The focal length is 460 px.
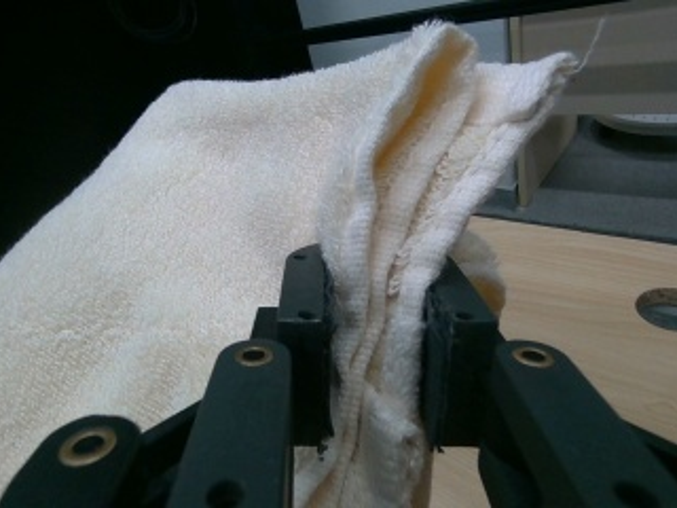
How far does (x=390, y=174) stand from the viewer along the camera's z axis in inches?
3.62

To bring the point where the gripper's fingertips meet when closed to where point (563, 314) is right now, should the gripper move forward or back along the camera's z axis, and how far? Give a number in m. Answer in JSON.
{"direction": "forward", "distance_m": 0.274}

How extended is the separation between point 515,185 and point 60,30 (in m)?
1.345

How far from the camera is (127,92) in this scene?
3.864 feet

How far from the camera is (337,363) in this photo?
8.6 cm

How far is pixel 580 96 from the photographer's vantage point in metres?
1.265

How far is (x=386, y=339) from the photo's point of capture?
86 mm

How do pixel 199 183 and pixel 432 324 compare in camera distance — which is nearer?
pixel 432 324

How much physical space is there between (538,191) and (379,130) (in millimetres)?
1639

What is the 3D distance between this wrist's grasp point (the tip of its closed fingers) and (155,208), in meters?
0.075

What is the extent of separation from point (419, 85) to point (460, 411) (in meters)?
0.062

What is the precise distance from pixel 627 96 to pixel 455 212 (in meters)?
1.391

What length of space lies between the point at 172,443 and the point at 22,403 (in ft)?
0.240

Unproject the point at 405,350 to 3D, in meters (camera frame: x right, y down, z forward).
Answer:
(0.012, 0.018, 0.085)

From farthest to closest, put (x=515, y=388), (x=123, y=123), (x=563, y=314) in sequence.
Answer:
1. (x=123, y=123)
2. (x=563, y=314)
3. (x=515, y=388)

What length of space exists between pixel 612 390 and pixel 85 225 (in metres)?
0.338

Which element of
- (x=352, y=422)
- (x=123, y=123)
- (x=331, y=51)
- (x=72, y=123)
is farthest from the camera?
(x=331, y=51)

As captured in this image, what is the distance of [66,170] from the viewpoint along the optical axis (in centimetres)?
109.0

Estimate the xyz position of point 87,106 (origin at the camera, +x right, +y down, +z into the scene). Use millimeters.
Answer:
(-619, -363, 1107)

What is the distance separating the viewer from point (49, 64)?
1031 millimetres

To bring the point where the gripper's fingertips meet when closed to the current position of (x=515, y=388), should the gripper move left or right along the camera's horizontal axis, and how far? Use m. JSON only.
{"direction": "right", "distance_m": 0.019}

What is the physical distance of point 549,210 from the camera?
4.831 feet

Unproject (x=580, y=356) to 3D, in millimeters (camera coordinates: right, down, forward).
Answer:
(181, 77, 348)

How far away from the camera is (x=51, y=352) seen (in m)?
0.114

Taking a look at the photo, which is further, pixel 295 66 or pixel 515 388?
pixel 295 66

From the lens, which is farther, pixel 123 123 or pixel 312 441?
pixel 123 123

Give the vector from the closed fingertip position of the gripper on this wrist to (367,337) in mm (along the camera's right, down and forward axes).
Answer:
(0, 7, -26)
